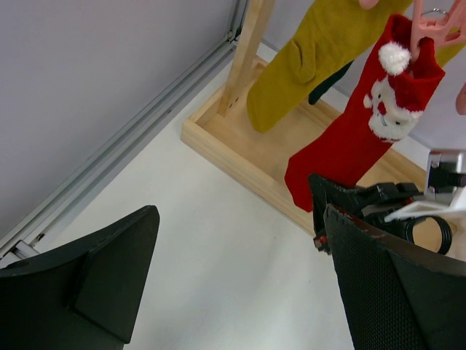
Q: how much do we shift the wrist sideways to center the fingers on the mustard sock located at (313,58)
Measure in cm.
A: 8.4 centimetres to the right.
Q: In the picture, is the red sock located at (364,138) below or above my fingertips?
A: Above.
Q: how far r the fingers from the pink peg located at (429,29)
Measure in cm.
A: 17.0 centimetres.
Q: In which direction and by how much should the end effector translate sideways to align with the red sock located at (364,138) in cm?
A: 11.4 centimetres to the right.
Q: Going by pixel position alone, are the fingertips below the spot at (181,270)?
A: No.
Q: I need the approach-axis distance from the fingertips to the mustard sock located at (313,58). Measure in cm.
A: 22.7 centimetres.
